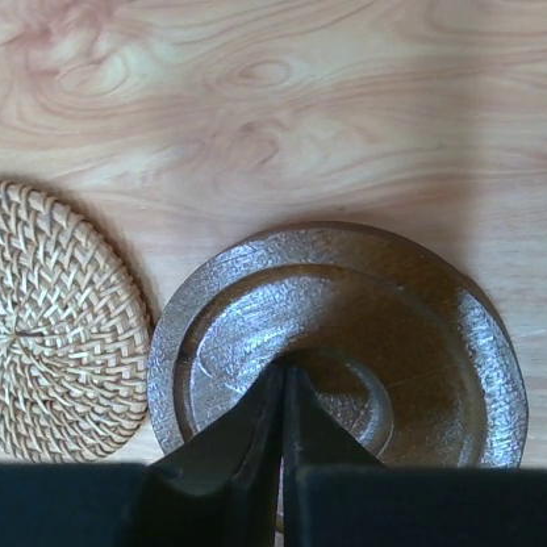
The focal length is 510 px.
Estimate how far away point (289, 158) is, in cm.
13.5
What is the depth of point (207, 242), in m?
0.148
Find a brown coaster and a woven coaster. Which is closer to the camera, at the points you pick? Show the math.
Brown coaster: at (403, 345), depth ≈ 14.1 cm
Woven coaster: at (23, 314), depth ≈ 16.5 cm
Compare the depths: 14.1 < 16.5
Closer: brown coaster
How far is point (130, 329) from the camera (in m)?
0.163
